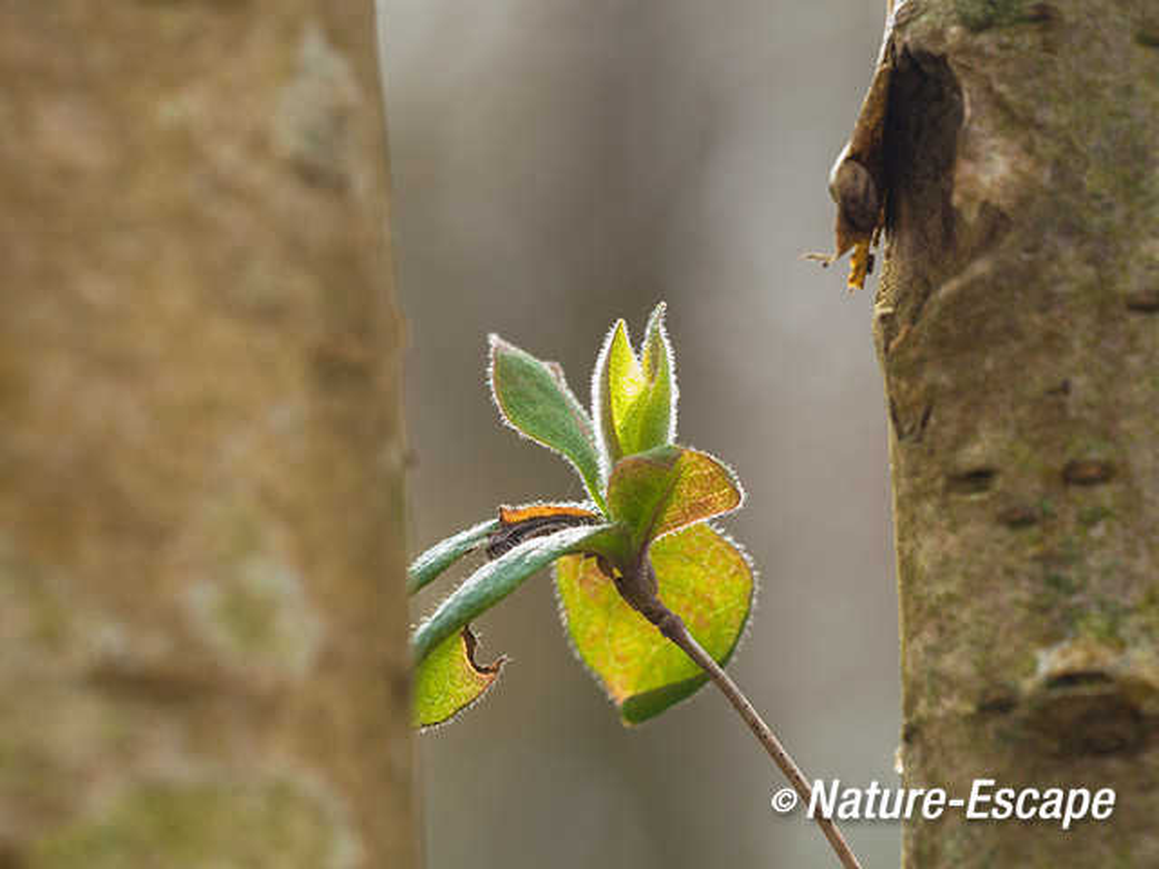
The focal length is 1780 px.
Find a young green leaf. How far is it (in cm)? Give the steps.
Position in the image: (507, 580)
Edges: (411, 636), (613, 525)
Apparent span = √((613 − 411)² + (636 − 525)²) = 230 px
Physical span ≈ 2.6 cm
Depth = focal length × physical span / apparent span = 1780 × 2.6 / 230 = 20.1 cm
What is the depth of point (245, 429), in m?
0.139
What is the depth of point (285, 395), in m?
0.141
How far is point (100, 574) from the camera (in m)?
0.134
